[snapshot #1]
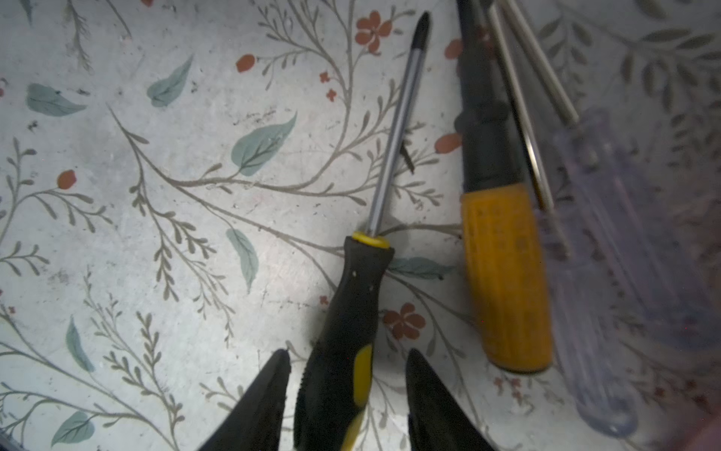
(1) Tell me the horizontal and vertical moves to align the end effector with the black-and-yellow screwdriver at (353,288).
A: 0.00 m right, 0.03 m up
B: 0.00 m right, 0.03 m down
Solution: A
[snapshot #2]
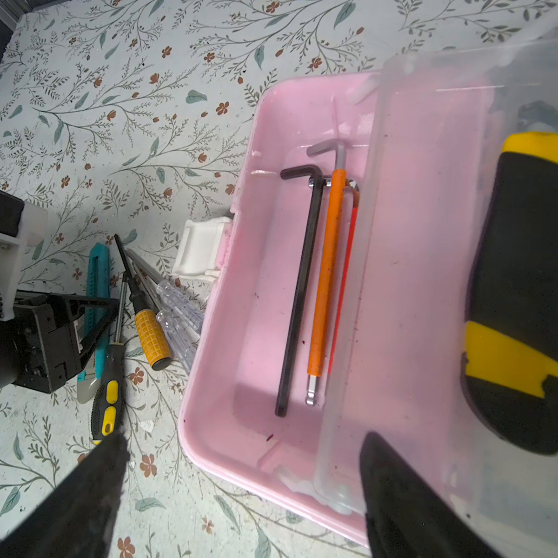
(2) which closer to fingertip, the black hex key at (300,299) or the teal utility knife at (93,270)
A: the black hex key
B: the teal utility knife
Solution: A
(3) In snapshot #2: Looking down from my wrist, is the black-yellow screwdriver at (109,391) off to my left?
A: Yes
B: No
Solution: A
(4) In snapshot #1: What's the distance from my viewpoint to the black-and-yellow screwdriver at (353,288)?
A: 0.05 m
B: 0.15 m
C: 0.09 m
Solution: C
